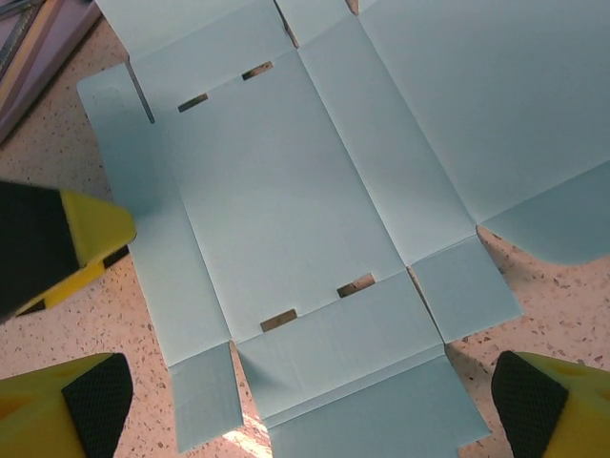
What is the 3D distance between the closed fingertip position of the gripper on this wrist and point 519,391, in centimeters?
4.7

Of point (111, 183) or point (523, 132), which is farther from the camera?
point (111, 183)

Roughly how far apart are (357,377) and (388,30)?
0.193 meters

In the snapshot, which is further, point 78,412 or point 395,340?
point 395,340

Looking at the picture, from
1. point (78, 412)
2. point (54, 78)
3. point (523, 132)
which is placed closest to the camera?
point (78, 412)

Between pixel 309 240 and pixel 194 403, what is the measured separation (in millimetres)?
112

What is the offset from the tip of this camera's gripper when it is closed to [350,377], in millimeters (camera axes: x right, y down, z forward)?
(22, 41, 103)

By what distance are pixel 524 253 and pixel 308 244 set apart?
11.0 centimetres

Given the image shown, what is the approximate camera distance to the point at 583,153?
0.173m

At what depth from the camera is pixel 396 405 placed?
0.187 metres

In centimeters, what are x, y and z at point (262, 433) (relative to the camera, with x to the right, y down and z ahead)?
(-2.5, 11.6, 21.4)

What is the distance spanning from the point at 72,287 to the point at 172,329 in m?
0.074

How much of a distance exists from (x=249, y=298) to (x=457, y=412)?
12.3 centimetres

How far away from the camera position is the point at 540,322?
0.564 feet

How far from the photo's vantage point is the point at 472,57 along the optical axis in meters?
0.195

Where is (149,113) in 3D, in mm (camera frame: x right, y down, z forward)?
(-108, -83, 256)

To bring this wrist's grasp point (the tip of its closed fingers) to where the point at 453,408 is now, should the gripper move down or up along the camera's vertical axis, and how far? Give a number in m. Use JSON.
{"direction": "down", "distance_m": 0.051}

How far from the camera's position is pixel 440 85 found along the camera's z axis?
0.652 feet

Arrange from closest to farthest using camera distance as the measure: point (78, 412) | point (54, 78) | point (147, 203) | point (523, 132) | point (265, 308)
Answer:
point (78, 412) → point (523, 132) → point (265, 308) → point (147, 203) → point (54, 78)

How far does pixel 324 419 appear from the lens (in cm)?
19.4

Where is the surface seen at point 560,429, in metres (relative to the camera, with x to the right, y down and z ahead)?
(0.048, 0.037, 0.070)

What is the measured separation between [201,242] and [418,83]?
15.6 centimetres

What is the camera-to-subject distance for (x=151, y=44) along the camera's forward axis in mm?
266

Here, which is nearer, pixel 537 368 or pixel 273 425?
pixel 537 368

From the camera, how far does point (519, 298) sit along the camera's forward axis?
176mm

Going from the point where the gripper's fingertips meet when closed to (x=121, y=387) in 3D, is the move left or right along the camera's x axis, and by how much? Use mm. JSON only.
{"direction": "left", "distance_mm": 46}

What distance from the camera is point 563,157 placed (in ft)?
0.576
